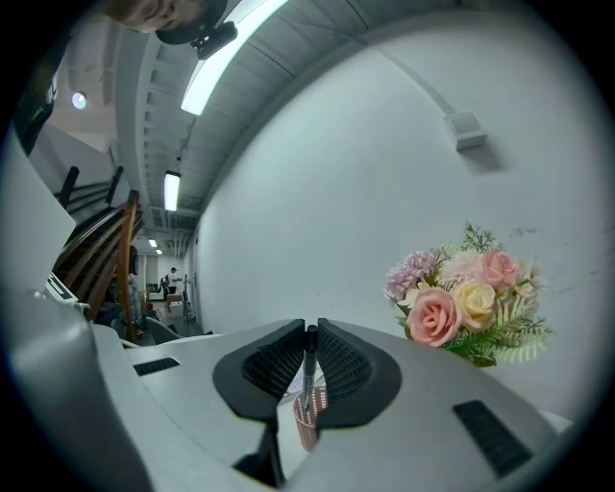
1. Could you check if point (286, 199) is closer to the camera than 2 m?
Yes
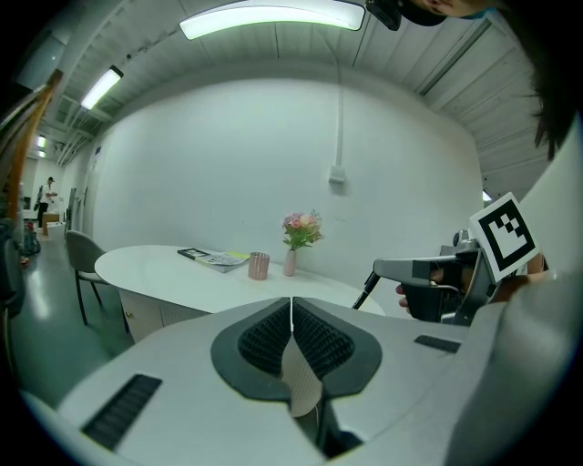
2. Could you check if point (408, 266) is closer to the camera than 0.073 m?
No
